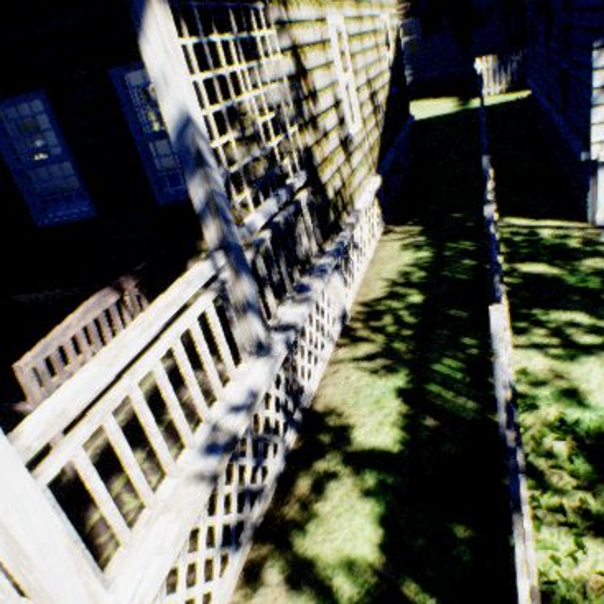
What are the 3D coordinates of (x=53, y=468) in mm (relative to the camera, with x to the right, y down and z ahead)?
(-1125, 761, 2355)

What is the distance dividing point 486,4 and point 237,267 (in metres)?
26.1

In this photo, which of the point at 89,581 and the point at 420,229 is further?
the point at 420,229

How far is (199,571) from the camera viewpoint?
11.0 ft

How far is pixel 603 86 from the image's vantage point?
23.8 ft

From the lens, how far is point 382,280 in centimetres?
809

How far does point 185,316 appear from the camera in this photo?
3576 millimetres

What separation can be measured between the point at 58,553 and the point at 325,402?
11.6 ft

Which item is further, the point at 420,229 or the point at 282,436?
the point at 420,229

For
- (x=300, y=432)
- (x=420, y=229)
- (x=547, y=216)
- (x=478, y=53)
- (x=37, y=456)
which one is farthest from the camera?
(x=478, y=53)

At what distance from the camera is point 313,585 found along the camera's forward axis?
11.7ft

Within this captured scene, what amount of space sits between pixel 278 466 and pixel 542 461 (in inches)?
87.4

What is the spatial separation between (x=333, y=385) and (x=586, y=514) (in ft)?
9.33

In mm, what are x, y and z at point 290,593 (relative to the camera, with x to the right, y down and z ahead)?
(-82, 2059, 3545)

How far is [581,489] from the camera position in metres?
3.73

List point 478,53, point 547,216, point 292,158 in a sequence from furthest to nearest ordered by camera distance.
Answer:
point 478,53
point 547,216
point 292,158

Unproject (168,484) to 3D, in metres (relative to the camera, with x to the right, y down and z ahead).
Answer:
(-0.82, 1.14, 3.18)

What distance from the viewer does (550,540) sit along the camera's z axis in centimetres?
343

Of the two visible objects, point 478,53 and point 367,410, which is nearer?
point 367,410

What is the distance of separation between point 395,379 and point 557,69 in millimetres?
8103

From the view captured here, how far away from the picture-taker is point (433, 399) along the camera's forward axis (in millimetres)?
5147

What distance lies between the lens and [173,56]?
11.9 ft

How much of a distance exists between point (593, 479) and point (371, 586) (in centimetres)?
183
